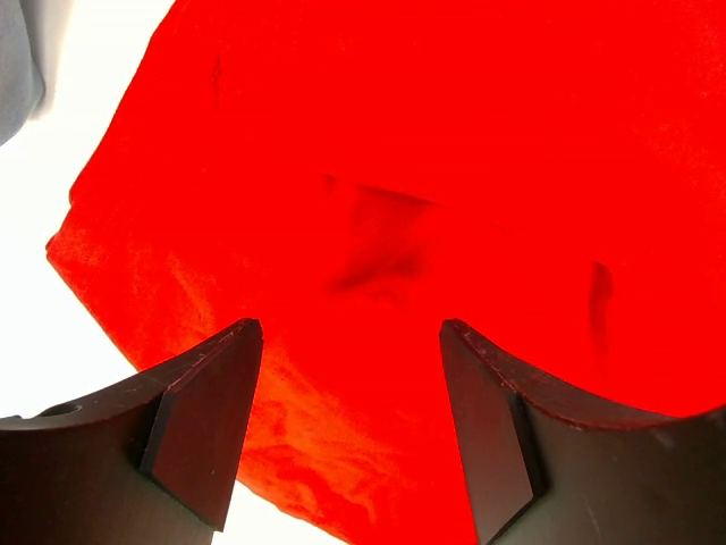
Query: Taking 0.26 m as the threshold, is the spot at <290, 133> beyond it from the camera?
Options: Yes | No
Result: No
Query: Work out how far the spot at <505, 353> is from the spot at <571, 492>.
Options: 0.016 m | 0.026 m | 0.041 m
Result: 0.041 m
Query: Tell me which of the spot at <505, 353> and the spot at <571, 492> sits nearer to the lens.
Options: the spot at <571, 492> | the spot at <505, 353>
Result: the spot at <571, 492>
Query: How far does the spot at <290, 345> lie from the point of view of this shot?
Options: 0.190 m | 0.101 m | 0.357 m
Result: 0.190 m
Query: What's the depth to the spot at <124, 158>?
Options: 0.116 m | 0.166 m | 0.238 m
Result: 0.166 m
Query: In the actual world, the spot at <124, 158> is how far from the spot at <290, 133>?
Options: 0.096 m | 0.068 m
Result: 0.068 m
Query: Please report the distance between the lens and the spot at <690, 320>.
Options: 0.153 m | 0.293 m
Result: 0.153 m
